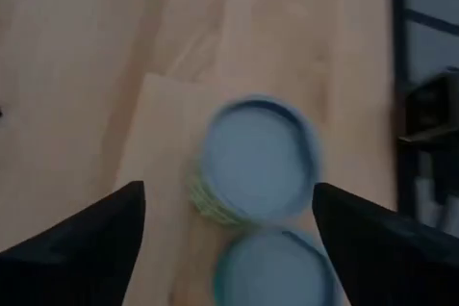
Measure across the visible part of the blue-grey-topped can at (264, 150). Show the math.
Actual size: about 6.3 cm
Edges: (240, 223), (280, 102)
Size in the image = sqrt((280 - 240)^2 + (223 - 102)^2) = 127 px
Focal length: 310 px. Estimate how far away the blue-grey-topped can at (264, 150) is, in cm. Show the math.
Distance = focal length * actual size / size in the image = 310 * 6.3 / 127 = 15.4 cm
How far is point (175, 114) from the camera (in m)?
0.202
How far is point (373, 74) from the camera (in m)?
0.255
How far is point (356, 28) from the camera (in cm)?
26.7
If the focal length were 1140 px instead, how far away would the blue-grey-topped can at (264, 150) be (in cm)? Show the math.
Distance = focal length * actual size / size in the image = 1140 * 6.3 / 127 = 56.6 cm
